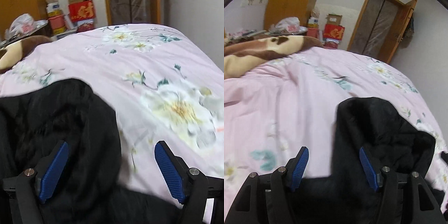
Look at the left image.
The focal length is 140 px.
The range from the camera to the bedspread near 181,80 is 13.1 in.
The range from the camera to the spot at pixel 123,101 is 12.8 in.
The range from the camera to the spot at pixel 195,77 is 12.9 in.
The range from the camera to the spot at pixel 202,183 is 2.4 in.
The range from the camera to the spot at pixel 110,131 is 7.9 in.
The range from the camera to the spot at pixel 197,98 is 11.0 in.
